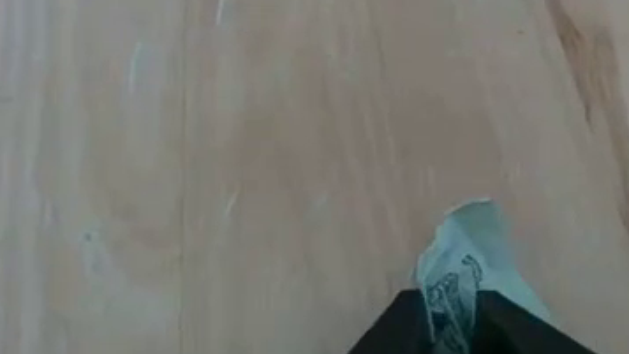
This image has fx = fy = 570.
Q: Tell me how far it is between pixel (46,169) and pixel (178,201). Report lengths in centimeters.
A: Close to 2.3 cm.
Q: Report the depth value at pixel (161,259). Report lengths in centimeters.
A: 9.6 cm or so.
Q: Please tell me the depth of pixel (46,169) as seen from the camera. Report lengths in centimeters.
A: About 10.3 cm.
